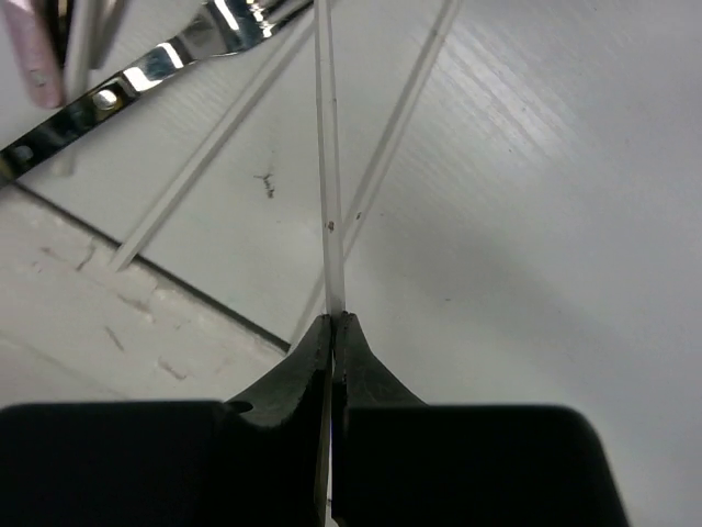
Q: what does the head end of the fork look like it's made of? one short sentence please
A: it looks like shiny metal.
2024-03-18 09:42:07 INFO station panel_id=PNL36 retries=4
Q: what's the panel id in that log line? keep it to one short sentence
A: the panel id is PNL36.
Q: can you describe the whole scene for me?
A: a dark two-jawed gripper points at a white, scuffed surface with a dark seam running across the lower left. several thin pale sticks are in view, one of them right at the gripper's tips. a fork with a dark handle is at the upper left, near a pink object that's partly cut off.
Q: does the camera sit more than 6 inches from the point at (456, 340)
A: yes
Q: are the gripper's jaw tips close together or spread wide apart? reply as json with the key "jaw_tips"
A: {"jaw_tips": "close together"}
